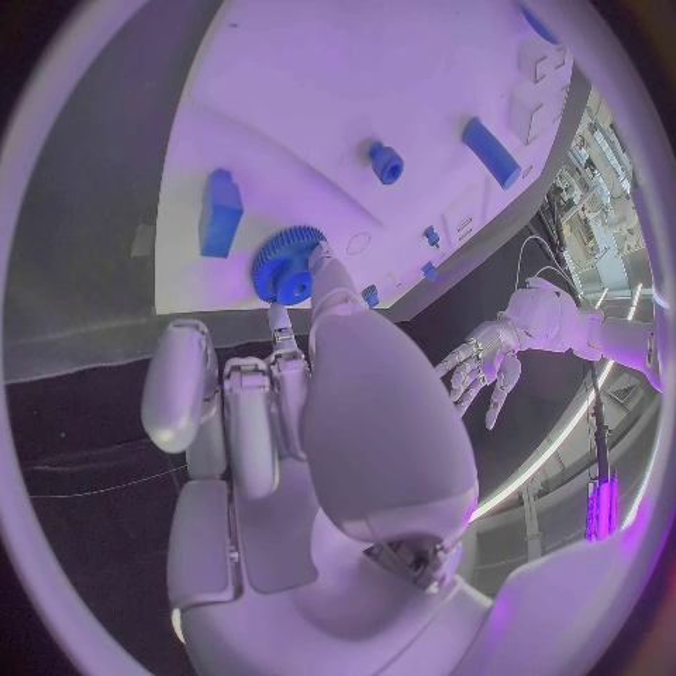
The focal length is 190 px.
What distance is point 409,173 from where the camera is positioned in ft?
0.37

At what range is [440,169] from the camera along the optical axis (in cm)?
11.7

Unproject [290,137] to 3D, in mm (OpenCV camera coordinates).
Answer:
(-18, -73, 67)

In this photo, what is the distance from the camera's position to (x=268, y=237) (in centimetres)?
11.5

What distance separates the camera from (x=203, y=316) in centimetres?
14.1

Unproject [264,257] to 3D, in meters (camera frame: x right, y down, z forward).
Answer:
(-0.044, -0.042, 0.116)

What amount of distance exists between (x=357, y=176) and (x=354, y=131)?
0.03 m

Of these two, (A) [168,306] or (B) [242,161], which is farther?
(A) [168,306]

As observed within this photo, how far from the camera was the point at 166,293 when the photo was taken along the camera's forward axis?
102 millimetres

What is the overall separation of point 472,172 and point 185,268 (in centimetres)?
25.1

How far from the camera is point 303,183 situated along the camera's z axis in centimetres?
9.3

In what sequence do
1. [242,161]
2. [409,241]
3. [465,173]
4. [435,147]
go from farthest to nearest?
[409,241]
[465,173]
[435,147]
[242,161]

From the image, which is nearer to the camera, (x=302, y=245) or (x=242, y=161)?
(x=242, y=161)

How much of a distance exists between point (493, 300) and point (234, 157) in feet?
2.64

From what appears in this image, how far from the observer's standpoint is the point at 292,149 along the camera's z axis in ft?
0.24

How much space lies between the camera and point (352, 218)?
136 millimetres

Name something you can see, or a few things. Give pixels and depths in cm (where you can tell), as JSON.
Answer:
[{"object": "board", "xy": [366, 72]}, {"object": "blue block", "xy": [218, 211], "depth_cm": 5.4}, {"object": "gear", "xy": [288, 262], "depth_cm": 12.3}, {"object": "peg", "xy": [383, 161], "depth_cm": 7.9}]

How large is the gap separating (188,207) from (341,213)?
0.10 m
